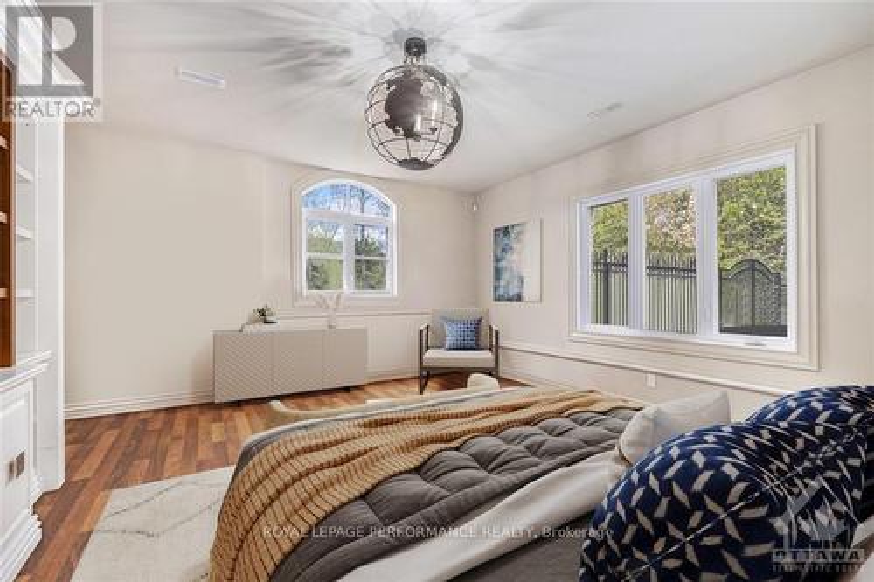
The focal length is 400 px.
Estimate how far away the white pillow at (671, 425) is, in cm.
90.6
